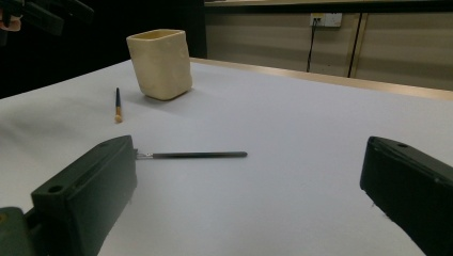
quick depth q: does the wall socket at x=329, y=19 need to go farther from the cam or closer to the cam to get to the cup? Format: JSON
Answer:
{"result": "closer"}
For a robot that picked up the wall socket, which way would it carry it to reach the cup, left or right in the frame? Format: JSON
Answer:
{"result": "left"}
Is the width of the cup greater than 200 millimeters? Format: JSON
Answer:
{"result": false}
